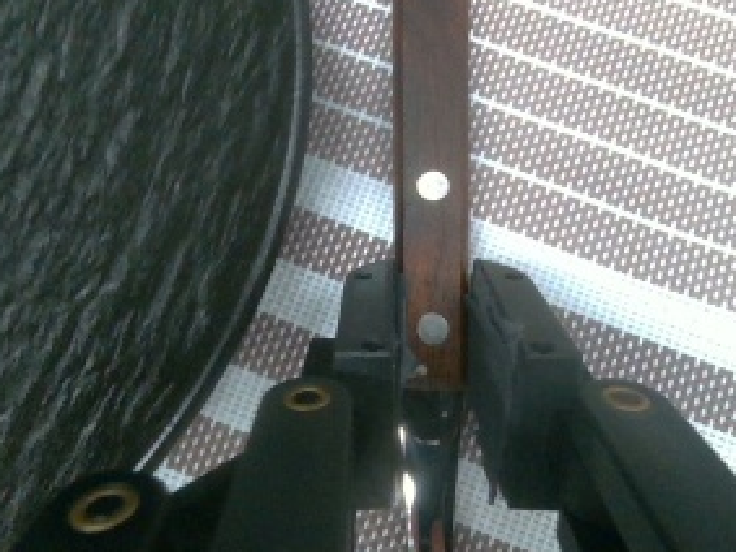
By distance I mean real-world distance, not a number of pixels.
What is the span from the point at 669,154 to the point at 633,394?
2.64 inches

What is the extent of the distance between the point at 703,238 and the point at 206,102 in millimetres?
99

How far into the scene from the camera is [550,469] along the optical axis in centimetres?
7.3

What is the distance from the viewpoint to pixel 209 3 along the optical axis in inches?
4.11

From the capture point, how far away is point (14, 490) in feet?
0.296

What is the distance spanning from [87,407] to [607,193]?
0.104 m

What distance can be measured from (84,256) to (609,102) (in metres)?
0.108

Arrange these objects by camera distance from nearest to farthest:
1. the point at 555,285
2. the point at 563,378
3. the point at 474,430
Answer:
the point at 563,378, the point at 474,430, the point at 555,285

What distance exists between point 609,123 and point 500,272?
1.98 inches

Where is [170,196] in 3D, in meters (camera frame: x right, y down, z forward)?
(-0.035, -0.014, 0.101)

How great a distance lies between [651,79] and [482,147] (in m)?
0.039

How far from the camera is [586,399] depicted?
6.8 cm

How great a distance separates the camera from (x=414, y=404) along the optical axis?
8.9cm

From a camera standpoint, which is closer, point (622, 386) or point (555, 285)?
point (622, 386)

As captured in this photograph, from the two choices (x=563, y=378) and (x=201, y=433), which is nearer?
(x=563, y=378)

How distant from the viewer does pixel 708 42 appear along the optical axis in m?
0.120

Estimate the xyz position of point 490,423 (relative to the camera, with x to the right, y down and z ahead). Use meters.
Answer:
(0.017, 0.021, 0.080)

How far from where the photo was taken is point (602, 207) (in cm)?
11.3

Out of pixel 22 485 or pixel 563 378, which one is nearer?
pixel 563 378

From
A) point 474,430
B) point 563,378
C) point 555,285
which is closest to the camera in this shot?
point 563,378

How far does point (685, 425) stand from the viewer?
0.063m

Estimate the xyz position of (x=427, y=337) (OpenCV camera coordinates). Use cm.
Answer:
(1.0, 1.0, 9.1)

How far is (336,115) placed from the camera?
0.391ft
